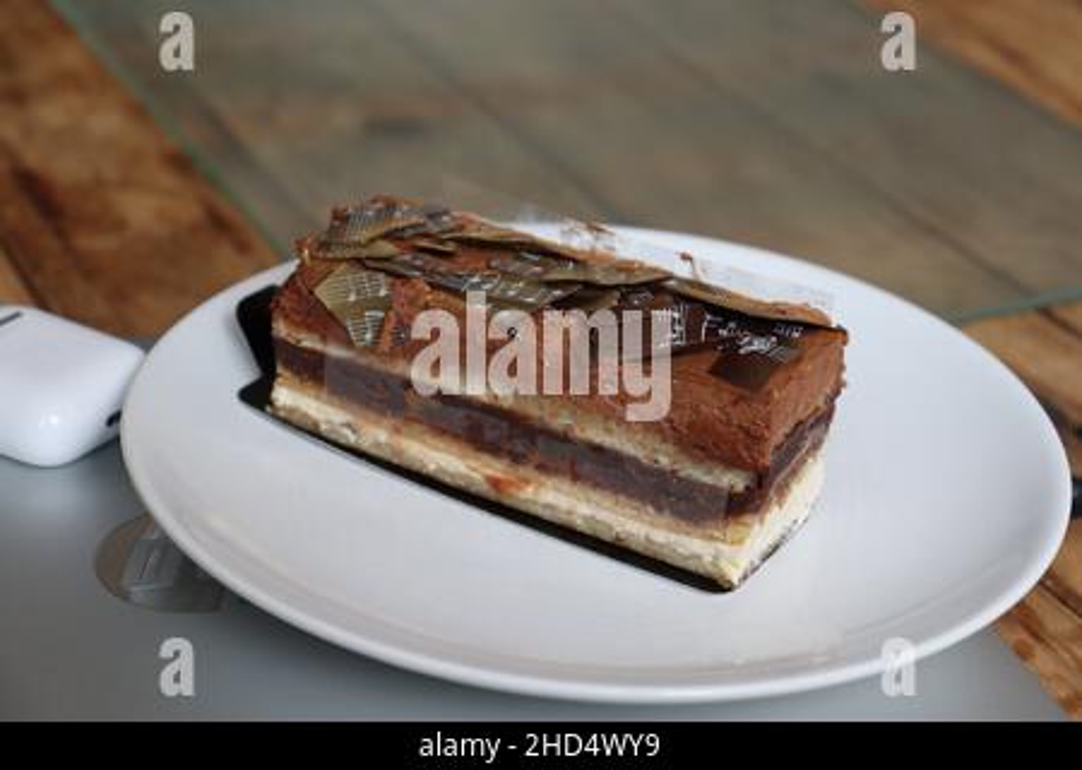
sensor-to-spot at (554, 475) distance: 48.9 cm.
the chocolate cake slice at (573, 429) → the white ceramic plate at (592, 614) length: 4.4 cm.
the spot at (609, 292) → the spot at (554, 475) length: 3.8 cm.
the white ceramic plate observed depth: 45.5 cm.
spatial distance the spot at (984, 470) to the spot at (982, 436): 1.2 cm.
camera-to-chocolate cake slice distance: 48.3 cm.
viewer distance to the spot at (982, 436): 50.4 cm.
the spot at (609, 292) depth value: 48.4 cm.
